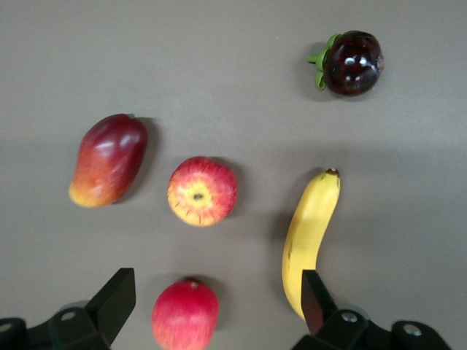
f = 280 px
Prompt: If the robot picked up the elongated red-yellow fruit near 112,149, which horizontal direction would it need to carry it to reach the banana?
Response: Right

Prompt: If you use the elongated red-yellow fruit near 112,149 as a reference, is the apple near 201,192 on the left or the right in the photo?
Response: Right

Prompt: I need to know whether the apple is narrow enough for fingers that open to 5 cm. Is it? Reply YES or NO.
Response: NO

